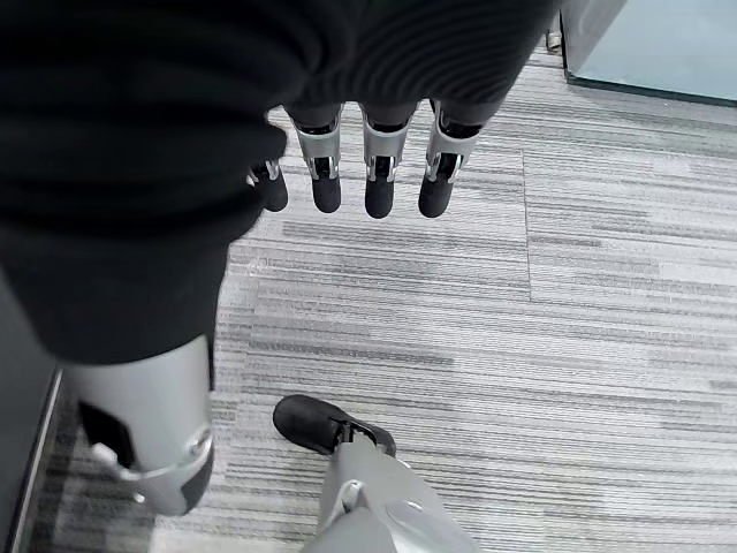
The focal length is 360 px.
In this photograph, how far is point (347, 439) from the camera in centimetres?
46.5

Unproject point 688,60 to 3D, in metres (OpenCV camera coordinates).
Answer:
(0.582, -0.400, 0.620)

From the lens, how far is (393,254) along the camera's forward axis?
61.0 cm

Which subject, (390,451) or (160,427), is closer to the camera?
(160,427)

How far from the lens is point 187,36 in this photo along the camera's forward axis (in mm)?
44

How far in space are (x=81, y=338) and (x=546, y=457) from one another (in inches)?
23.92

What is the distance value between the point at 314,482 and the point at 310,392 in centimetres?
11.9

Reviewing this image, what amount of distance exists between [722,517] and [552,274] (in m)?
0.41

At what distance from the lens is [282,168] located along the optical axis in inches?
25.88

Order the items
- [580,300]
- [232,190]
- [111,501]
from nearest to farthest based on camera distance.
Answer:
[232,190] → [111,501] → [580,300]

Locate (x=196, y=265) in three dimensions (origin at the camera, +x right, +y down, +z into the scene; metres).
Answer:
(-0.024, -0.004, 0.057)

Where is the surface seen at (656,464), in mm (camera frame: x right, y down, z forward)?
(437, 246, 519)

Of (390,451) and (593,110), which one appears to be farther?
(593,110)

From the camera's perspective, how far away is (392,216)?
631 millimetres

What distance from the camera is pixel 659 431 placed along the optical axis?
1.748ft

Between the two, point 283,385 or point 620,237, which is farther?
point 620,237

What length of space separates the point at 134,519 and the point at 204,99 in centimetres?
60.9

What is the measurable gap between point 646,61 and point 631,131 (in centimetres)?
11.6

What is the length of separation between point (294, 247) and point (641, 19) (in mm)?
666

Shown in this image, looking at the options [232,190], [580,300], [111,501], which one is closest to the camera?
[232,190]

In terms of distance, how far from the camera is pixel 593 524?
1.628ft

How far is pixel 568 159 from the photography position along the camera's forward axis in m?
0.67

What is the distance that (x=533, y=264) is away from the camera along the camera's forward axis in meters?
0.61
